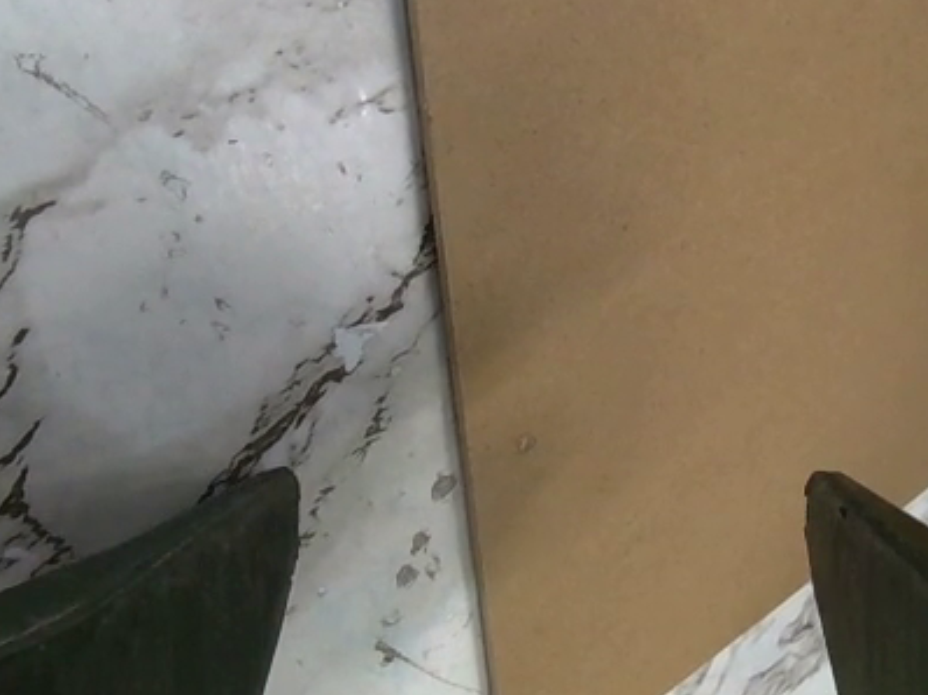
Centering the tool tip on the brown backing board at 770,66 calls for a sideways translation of 4.6 cm right.
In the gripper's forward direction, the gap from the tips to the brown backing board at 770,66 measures 9.5 cm.
